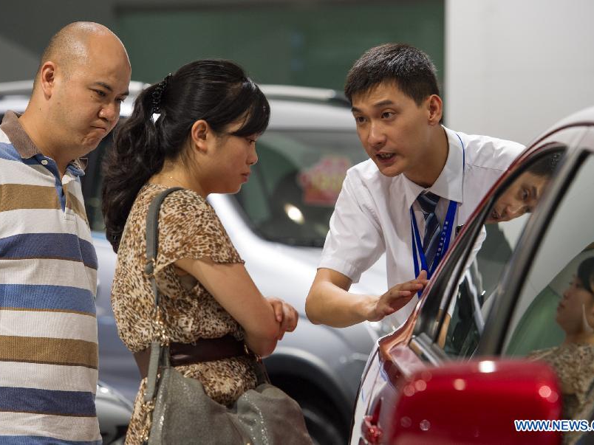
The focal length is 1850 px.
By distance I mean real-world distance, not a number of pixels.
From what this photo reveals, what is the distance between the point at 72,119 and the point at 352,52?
13417 mm

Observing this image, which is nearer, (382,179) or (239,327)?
(239,327)

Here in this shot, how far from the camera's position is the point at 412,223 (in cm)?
527

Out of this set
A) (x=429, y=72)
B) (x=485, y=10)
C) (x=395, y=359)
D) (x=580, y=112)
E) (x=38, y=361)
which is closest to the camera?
(x=580, y=112)

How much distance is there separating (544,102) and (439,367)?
5217 mm

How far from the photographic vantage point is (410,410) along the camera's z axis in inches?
102

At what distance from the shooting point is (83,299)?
15.2 feet

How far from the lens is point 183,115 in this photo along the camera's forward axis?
458 centimetres

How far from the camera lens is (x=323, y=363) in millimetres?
7887

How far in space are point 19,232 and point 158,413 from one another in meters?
0.69

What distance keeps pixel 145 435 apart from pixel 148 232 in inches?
18.0

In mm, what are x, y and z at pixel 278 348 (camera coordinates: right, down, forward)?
(-84, 561, 8206)

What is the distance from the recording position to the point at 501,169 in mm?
5329

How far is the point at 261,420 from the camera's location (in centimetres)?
403

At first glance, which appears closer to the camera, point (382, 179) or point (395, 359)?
point (395, 359)

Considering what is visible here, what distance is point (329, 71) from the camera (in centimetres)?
1811

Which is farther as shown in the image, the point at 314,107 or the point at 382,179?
the point at 314,107

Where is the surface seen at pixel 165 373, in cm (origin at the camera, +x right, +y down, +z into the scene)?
(-28, 32, 399)

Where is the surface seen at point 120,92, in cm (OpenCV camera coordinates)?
(-47, -34, 490)

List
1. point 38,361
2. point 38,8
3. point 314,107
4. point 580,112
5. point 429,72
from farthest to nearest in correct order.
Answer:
point 38,8, point 314,107, point 429,72, point 38,361, point 580,112

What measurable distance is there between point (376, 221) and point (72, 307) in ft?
4.42

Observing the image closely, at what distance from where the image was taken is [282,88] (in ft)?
35.8

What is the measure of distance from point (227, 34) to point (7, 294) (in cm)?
1405
